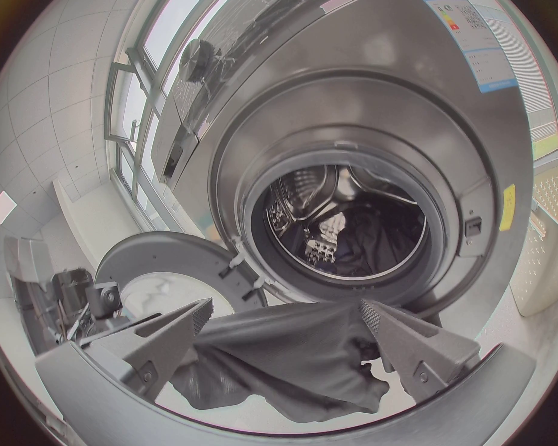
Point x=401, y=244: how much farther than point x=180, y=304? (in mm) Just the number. 38
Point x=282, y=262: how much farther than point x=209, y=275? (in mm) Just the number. 54
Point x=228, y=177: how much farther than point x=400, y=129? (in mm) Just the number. 128
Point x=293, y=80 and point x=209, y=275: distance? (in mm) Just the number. 340
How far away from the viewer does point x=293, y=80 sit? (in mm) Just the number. 114
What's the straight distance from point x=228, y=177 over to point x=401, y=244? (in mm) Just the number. 374
